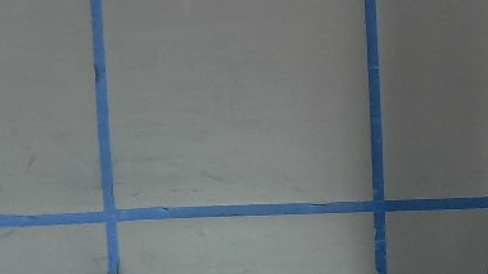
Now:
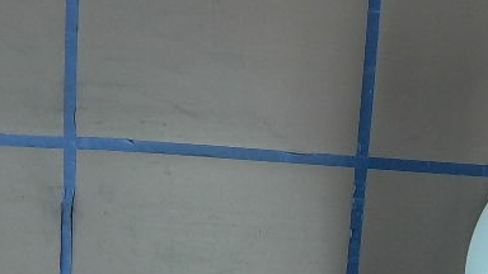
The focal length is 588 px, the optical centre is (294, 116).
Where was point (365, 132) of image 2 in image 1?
[379, 178]
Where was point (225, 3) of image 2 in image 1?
[238, 75]
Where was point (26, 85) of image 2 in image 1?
[66, 168]
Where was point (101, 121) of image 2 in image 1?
[136, 193]
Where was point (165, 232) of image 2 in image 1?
out of view
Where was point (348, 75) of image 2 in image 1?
[357, 127]
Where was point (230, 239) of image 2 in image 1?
out of view
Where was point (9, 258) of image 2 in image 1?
out of view
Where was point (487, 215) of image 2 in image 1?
out of view
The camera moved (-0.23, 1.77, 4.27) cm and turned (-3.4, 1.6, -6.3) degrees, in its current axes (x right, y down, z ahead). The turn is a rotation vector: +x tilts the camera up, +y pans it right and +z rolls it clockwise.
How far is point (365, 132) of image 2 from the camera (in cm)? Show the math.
In image 1: (379, 178)
Lens distortion: small
Corrected for the turn = (379, 178) rotated by (3.4, -1.6, 6.3) degrees = (357, 151)
Parallax in y = 151 − 132 = 19 px
Pixels from centre = 151 − 116 = 35 px
Depth = (focal length × move down − pixels from centre × move ahead) / parallax = (588 × 1.77 − 35 × 4.27) / 19 = (1040.76 − 149.45) / 19 = 891.31 / 19 = 46.9 cm
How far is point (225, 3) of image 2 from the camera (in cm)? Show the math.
In image 1: (238, 75)
Lens distortion: small
Corrected for the turn = (238, 75) rotated by (3.4, -1.6, 6.3) degrees = (228, 33)
Parallax in y = 33 − 3 = 30 px
Pixels from centre = 33 − 116 = -83 px
Depth = (focal length × move down − pixels from centre × move ahead) / parallax = (588 × 1.77 − (-83) × 4.27) / 30 = (1040.76 − (-354.41)) / 30 = 1395.17 / 30 = 46.5 cm
